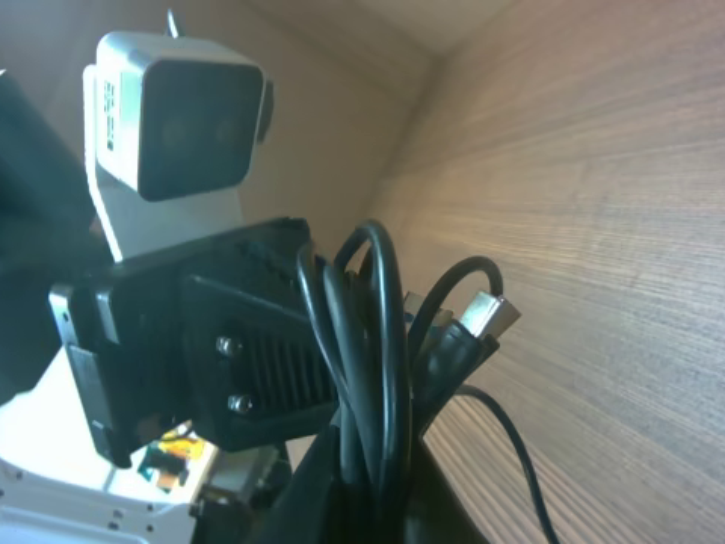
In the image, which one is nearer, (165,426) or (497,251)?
(165,426)

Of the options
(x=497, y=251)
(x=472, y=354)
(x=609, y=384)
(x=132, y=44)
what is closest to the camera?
(x=472, y=354)

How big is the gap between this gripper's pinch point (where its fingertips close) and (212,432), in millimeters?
84

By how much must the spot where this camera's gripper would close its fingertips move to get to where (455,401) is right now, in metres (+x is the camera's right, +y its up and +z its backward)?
(0.084, -0.085, -0.357)

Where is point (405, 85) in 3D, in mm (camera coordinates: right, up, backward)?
(89, 384, -1004)

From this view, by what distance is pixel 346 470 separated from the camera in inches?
2.79

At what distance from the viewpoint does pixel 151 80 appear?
132mm

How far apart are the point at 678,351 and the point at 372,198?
777 mm

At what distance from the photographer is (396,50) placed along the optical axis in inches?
38.89

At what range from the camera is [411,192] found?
80.1 centimetres

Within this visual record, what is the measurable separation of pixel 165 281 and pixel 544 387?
11.68 inches

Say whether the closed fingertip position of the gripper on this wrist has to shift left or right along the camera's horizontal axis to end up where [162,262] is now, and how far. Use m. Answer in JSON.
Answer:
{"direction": "left", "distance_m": 0.062}

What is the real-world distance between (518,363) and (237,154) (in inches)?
12.08

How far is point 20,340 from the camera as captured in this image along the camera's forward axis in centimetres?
22.4

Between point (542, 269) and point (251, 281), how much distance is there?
0.33 metres

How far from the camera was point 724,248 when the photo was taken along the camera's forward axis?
0.897 feet

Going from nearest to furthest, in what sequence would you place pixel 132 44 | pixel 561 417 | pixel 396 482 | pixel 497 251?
pixel 396 482
pixel 132 44
pixel 561 417
pixel 497 251

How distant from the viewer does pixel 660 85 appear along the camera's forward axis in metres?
0.38

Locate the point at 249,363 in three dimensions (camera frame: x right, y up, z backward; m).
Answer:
(-0.034, -0.028, -0.150)

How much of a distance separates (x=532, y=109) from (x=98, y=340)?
528 millimetres

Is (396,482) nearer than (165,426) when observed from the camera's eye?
Yes

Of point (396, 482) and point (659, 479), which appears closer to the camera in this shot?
point (396, 482)

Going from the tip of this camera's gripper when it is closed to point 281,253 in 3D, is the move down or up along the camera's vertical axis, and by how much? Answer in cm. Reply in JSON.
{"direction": "up", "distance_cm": 4.1}

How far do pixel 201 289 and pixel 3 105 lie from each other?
0.11 meters

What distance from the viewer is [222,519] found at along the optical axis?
0.46 m

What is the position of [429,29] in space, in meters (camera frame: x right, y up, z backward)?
(0.128, 0.459, -0.919)

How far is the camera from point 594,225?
380 mm
